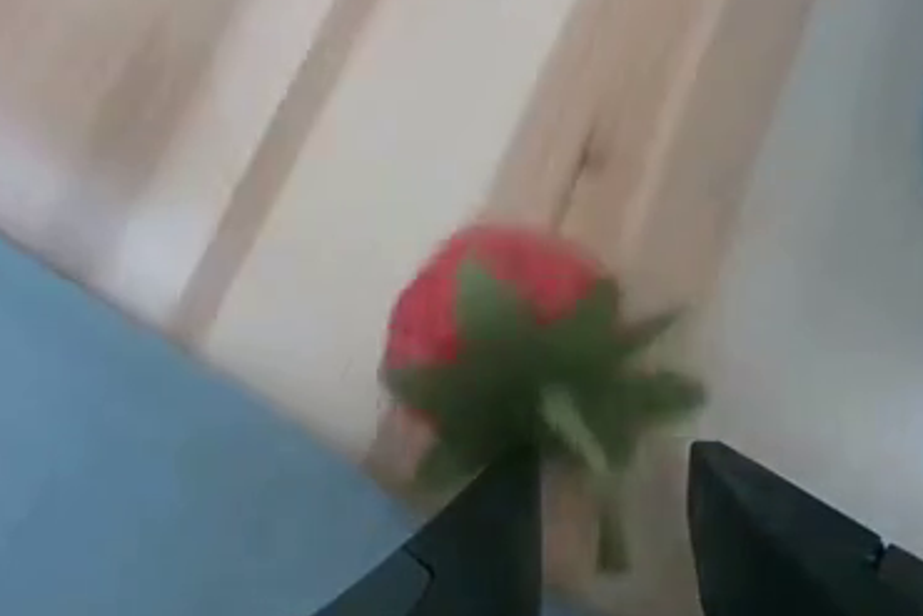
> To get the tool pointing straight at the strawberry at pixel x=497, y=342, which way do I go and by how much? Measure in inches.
0.7 inches left, then 0.5 inches up.
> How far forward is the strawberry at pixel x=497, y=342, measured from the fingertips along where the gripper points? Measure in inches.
About 0.7 inches.
